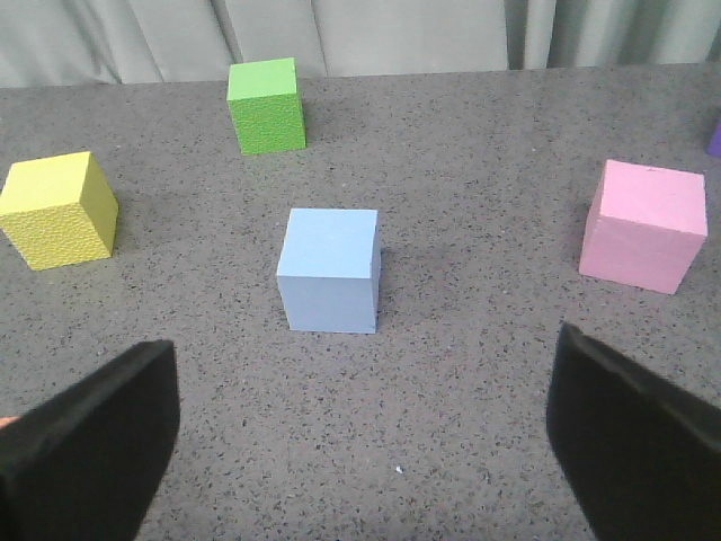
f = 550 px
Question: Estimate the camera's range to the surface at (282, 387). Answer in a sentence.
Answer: I'd say 35.4 cm.

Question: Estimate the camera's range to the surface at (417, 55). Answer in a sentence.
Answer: I'd say 59.6 cm.

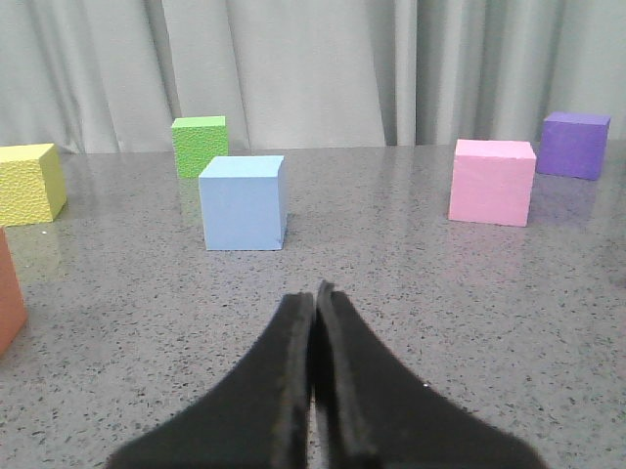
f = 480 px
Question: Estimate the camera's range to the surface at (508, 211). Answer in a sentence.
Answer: I'd say 40.4 cm.

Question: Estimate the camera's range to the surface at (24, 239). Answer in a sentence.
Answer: I'd say 40.8 cm.

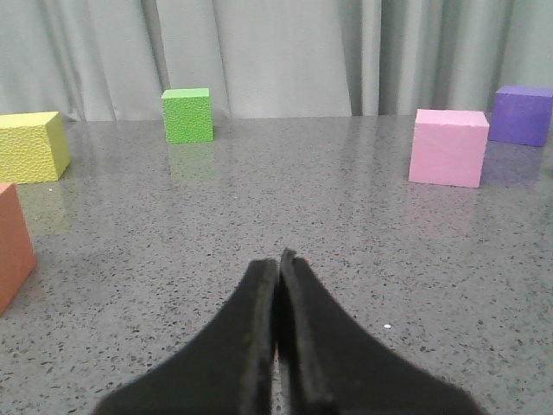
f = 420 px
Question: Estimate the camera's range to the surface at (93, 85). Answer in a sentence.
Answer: I'd say 67.7 cm.

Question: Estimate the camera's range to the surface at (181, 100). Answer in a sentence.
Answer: I'd say 54.0 cm.

